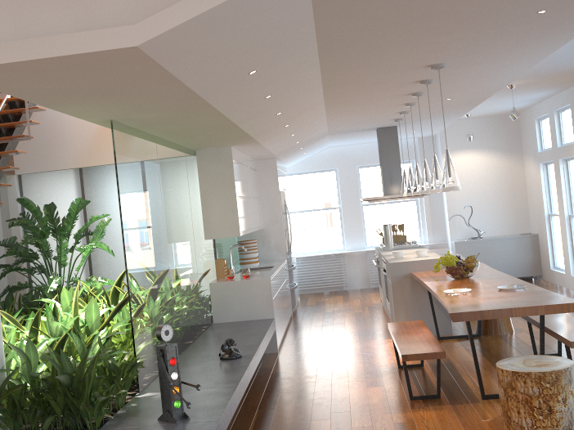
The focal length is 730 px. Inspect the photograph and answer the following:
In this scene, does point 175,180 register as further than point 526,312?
Yes

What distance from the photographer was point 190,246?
7.15 metres

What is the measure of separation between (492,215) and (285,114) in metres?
6.48

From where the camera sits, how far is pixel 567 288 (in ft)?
34.4

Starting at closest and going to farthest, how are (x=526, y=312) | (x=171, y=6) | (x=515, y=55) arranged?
(x=171, y=6) < (x=526, y=312) < (x=515, y=55)

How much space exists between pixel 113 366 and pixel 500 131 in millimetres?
8965

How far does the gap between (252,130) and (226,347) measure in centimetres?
205

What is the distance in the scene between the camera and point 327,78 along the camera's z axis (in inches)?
226

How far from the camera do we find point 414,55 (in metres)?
5.19

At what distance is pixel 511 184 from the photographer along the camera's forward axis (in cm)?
1211

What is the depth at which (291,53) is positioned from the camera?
4.41m

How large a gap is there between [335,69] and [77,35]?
2707 millimetres

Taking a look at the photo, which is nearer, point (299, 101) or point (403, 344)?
point (403, 344)

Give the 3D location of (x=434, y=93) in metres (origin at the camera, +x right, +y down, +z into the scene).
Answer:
(1.47, -1.21, 7.29)

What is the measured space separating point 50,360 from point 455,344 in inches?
174

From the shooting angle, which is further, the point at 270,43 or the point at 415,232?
the point at 415,232

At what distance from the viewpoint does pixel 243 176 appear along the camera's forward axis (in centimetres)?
860

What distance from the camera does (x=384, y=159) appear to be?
399 inches

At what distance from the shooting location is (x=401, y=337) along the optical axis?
6005 mm

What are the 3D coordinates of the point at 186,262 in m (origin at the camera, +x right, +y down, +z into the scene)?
(-0.96, 0.45, 6.86)

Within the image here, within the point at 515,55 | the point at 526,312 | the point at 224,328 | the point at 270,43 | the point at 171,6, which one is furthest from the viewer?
the point at 224,328

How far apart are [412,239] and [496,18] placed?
8733 mm

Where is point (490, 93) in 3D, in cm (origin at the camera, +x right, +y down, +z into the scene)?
(215, -129, 775)
